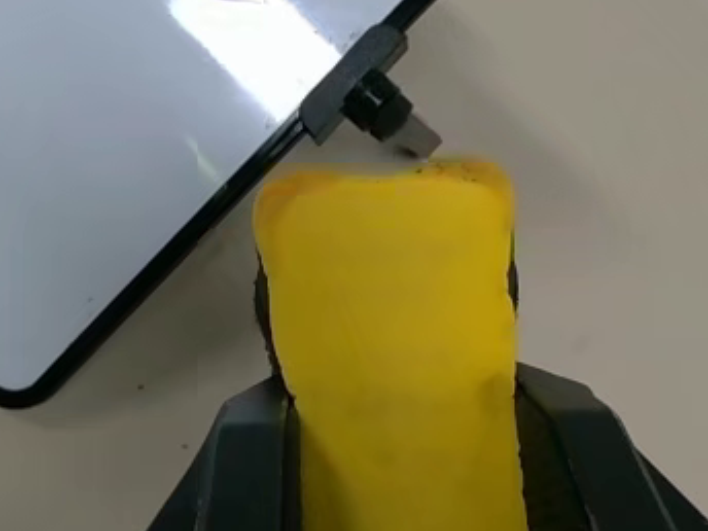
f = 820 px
camera proximity the spot at (x=295, y=62) vs the spot at (x=394, y=227): spot at (x=394, y=227)
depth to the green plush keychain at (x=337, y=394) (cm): Green plush keychain not visible
the spot at (x=87, y=348) depth estimate (cm): 20.6
